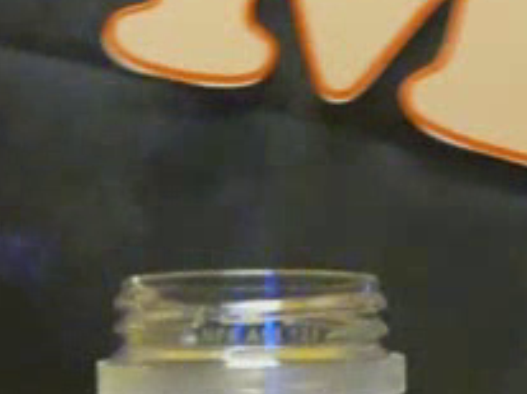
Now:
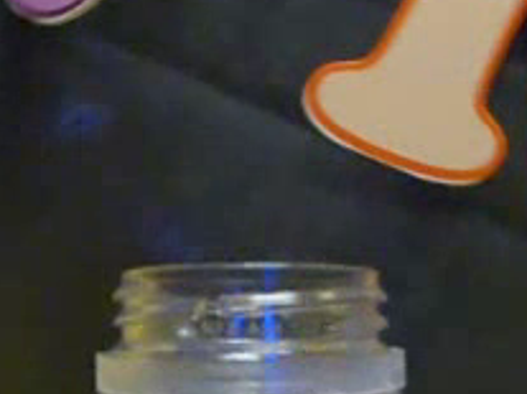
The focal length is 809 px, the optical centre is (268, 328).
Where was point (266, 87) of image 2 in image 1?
[69, 41]
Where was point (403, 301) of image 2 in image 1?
[219, 192]
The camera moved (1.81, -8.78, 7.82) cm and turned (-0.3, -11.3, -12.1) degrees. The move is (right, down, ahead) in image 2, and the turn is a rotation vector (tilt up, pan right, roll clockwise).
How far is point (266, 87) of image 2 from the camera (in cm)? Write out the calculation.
Match in image 1: (69, 41)
Lens distortion: too large to triangulate
Depth: about 50.7 cm
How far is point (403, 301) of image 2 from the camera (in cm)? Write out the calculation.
Match in image 1: (219, 192)
Lens distortion: too large to triangulate
Depth: about 48.8 cm
